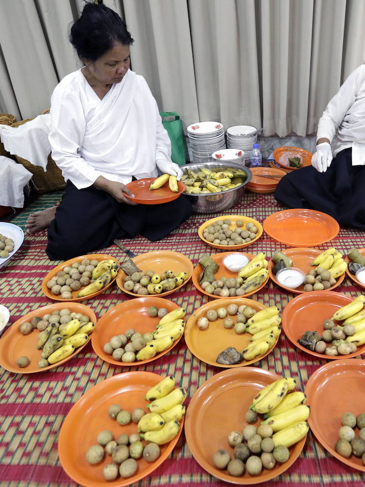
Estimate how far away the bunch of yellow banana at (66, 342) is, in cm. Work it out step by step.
Endpoints: (40, 345), (94, 325)
True span ≈ 30.8 cm
Apparent span = √((94 − 40)² + (345 − 325)²) = 58 px
Focal length ≈ 350 px
Depth = focal length × true span / apparent span = 350 × 30.8 / 58 = 185.9 cm
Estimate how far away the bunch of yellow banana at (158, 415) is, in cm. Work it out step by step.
Endpoints: (172, 377), (154, 444)
True span ≈ 28.8 cm
Apparent span = √((172 − 154)² + (444 − 377)²) = 69 px
Depth = focal length × true span / apparent span = 350 × 28.8 / 69 = 146.1 cm
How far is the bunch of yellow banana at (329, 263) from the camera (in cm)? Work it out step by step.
Endpoints: (319, 254), (343, 274)
True span ≈ 20.3 cm
Apparent span = √((343 − 319)² + (274 − 254)²) = 31 px
Depth = focal length × true span / apparent span = 350 × 20.3 / 31 = 229.2 cm
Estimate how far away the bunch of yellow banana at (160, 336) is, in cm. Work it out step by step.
Endpoints: (182, 307), (145, 360)
True span ≈ 33.8 cm
Apparent span = √((182 − 145)² + (360 − 307)²) = 65 px
Depth = focal length × true span / apparent span = 350 × 33.8 / 65 = 182.0 cm
